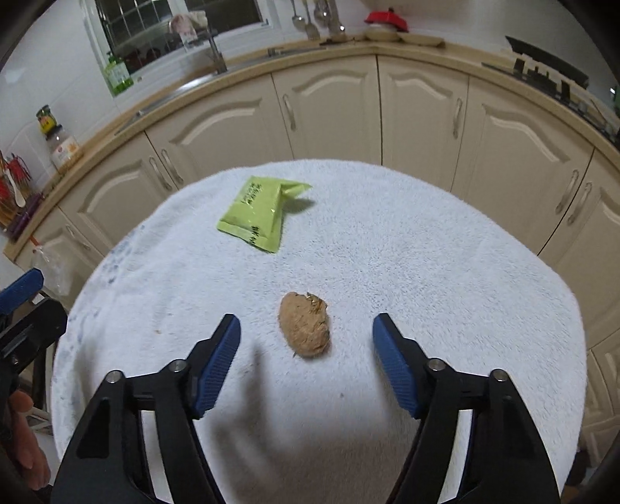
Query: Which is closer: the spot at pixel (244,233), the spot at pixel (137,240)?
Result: The spot at pixel (244,233).
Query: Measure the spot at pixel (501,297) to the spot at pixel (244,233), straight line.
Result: 203 mm.
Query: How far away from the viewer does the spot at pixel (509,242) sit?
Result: 139 mm.
